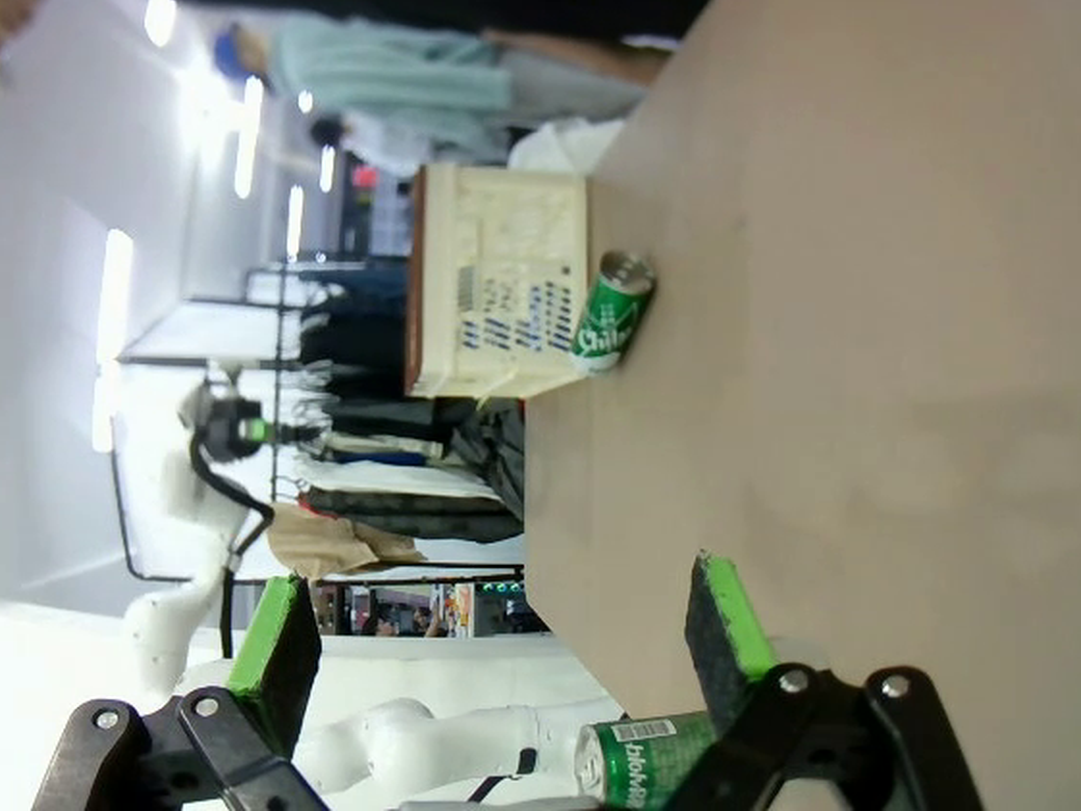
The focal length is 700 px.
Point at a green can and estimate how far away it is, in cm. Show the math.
Location: (619, 299)
Opposite edges: (586, 305), (639, 324)
Span in the image = √((639 − 586)² + (324 − 305)²) = 56 px
True span ≈ 5.4 cm
Depth = focal length × true span ÷ span in the image = 700 × 5.4 ÷ 56 = 67.5 cm
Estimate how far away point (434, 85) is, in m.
1.713
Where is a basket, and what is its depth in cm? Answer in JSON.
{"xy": [500, 257], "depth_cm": 81.1}
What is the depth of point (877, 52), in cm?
29.7
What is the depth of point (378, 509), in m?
2.043
